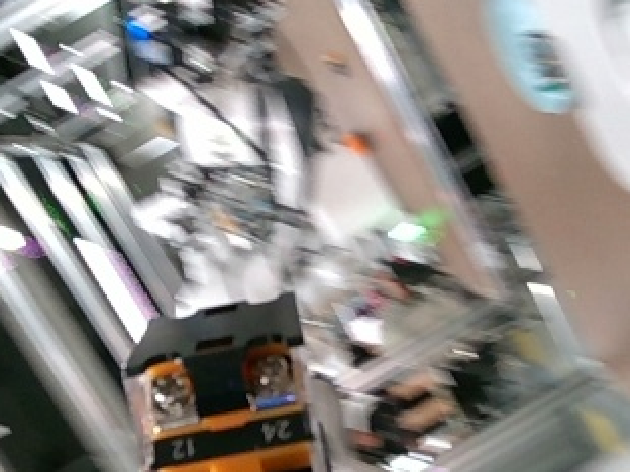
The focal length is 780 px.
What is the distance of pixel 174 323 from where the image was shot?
5.52 inches

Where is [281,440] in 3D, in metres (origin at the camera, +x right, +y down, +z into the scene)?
(-0.005, 0.032, 0.121)

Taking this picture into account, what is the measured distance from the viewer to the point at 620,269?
118.6 centimetres

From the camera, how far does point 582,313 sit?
4.973 feet

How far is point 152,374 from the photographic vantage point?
12.3cm

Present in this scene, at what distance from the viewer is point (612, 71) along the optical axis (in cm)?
53.6

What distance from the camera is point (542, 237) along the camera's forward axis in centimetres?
150.2

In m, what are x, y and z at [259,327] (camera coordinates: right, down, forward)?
(-0.009, 0.016, 0.133)

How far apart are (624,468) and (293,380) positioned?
89.0cm

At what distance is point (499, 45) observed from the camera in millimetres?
1139

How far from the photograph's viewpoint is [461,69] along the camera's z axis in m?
1.427

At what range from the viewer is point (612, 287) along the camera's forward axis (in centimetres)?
127.0

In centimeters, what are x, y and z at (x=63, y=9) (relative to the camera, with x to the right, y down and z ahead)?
(-48.1, -43.5, 152.0)
